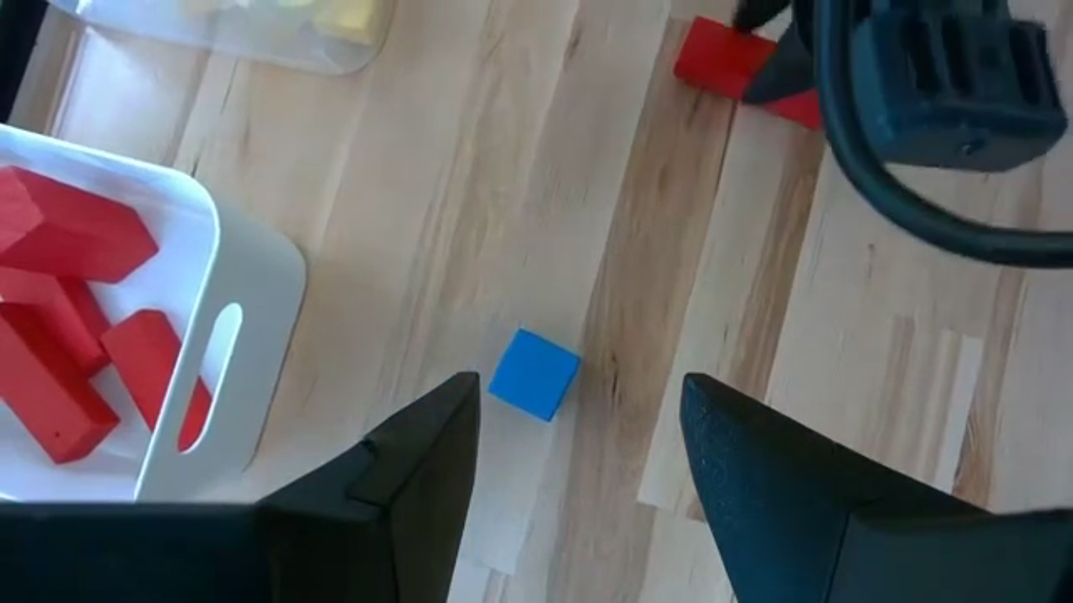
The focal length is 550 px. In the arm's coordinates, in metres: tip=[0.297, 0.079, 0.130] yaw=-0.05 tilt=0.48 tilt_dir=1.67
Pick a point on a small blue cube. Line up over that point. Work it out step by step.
Small blue cube: at (539, 365)
Going straight down, the gripper lands at: (588, 384)
Error right in the picture ≈ -0.020 m
Error up in the picture ≈ 0.008 m
Picture right, in the arm's axes = (cos(yaw), sin(yaw)) = (cos(-0.05), sin(-0.05)) = (0.999, -0.050)
Picture up, in the arm's axes = (-sin(yaw), cos(yaw)) = (0.050, 0.999)
Move = error right × picture right + error up × picture up = -0.020 × (0.999, -0.050) + 0.008 × (0.050, 0.999) = (-0.020, 0.009) m
Goal = tip + move = (0.297, 0.079) + (-0.020, 0.009) = (0.277, 0.088) m
Distance to move = √((-0.020)² + 0.009²) = 0.022 m
Lined up to begin with (within 0.02 m)? 0.022 ≥ 0.02, so no
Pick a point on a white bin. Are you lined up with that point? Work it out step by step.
White bin: at (222, 278)
Going straight down, the gripper lands at: (588, 384)
Error right in the picture ≈ -0.129 m
Error up in the picture ≈ 0.040 m
Picture right, in the arm's axes = (cos(yaw), sin(yaw)) = (cos(-0.05), sin(-0.05)) = (0.999, -0.050)
Picture up, in the arm's axes = (-sin(yaw), cos(yaw)) = (0.050, 0.999)
Move = error right × picture right + error up × picture up = -0.129 × (0.999, -0.050) + 0.040 × (0.050, 0.999) = (-0.127, 0.046) m
Goal = tip + move = (0.297, 0.079) + (-0.127, 0.046) = (0.170, 0.125) m
Distance to move = √((-0.127)² + 0.046²) = 0.135 m
Lined up (within 0.02 m)? 0.135 ≥ 0.02, so no
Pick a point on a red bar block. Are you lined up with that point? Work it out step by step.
Red bar block: at (76, 235)
Going straight down, the gripper lands at: (588, 384)
Error right in the picture ≈ -0.213 m
Error up in the picture ≈ 0.063 m
Picture right, in the arm's axes = (cos(yaw), sin(yaw)) = (cos(-0.05), sin(-0.05)) = (0.999, -0.050)
Picture up, in the arm's axes = (-sin(yaw), cos(yaw)) = (0.050, 0.999)
Move = error right × picture right + error up × picture up = -0.213 × (0.999, -0.050) + 0.063 × (0.050, 0.999) = (-0.210, 0.074) m
Goal = tip + move = (0.297, 0.079) + (-0.210, 0.074) = (0.087, 0.153) m
Distance to move = √((-0.210)² + 0.074²) = 0.223 m
Lined up (within 0.02 m)? 0.223 ≥ 0.02, so no
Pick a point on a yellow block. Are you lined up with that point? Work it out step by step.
Yellow block: at (359, 30)
Going straight down, the gripper lands at: (588, 384)
Error right in the picture ≈ -0.109 m
Error up in the picture ≈ 0.172 m
Picture right, in the arm's axes = (cos(yaw), sin(yaw)) = (cos(-0.05), sin(-0.05)) = (0.999, -0.050)
Picture up, in the arm's axes = (-sin(yaw), cos(yaw)) = (0.050, 0.999)
Move = error right × picture right + error up × picture up = -0.109 × (0.999, -0.050) + 0.172 × (0.050, 0.999) = (-0.100, 0.177) m
Goal = tip + move = (0.297, 0.079) + (-0.100, 0.177) = (0.197, 0.256) m
Distance to move = √((-0.100)² + 0.177²) = 0.203 m
Lined up (within 0.02 m)? 0.203 ≥ 0.02, so no
